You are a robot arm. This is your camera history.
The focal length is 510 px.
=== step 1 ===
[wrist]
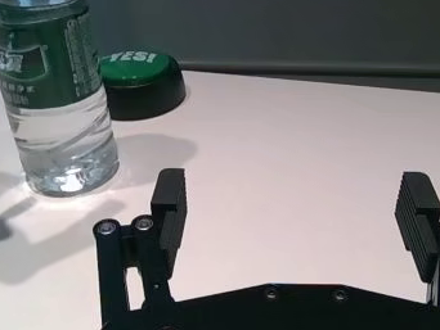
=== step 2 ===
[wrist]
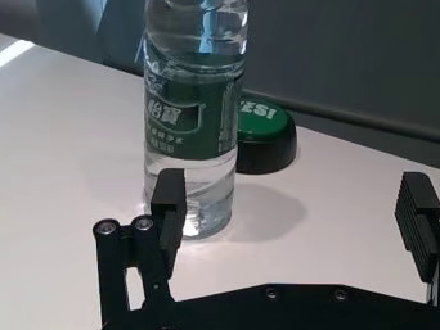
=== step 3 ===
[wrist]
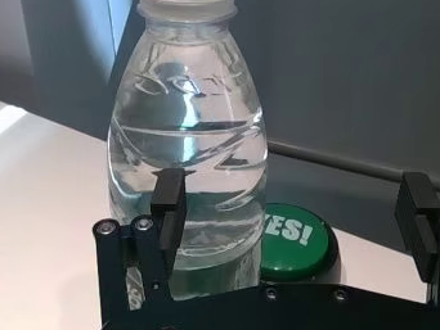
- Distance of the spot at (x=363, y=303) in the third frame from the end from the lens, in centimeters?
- It's 11 cm away.
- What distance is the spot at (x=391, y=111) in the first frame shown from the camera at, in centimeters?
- That's 42 cm.
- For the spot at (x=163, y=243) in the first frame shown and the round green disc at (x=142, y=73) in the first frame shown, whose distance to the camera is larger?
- The round green disc at (x=142, y=73) in the first frame shown, it's more distant.
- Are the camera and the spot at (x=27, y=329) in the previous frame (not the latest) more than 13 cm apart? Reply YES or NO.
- YES
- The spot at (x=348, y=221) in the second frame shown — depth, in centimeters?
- 38 cm, roughly.
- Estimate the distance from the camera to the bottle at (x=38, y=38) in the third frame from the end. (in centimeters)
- 28 cm from the camera.
